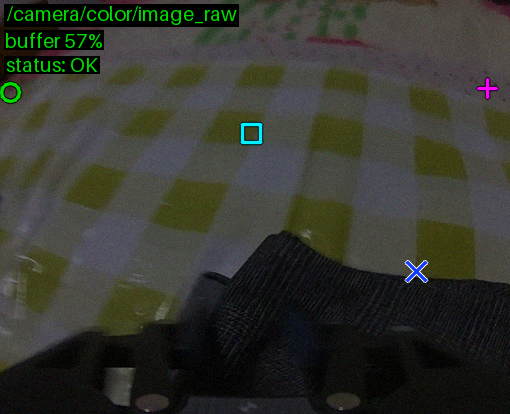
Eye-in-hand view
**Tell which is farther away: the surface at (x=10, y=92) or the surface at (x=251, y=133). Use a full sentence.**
Comparing how far the surface at (x=10, y=92) and the surface at (x=251, y=133) are from the camera, the farther is the surface at (x=10, y=92).

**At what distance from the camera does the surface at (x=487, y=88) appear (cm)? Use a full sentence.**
From the lens, the surface at (x=487, y=88) is about 37 cm away.

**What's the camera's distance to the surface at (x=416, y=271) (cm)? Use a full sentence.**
The distance between the lens and the surface at (x=416, y=271) is 22 cm.

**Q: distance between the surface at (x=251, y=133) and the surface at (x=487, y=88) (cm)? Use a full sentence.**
The real-world distance between the surface at (x=251, y=133) and the surface at (x=487, y=88) is approximately 37 cm.

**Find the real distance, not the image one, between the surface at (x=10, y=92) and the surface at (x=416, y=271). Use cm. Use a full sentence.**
As the crow flies, the surface at (x=10, y=92) to the surface at (x=416, y=271) is 91 cm.

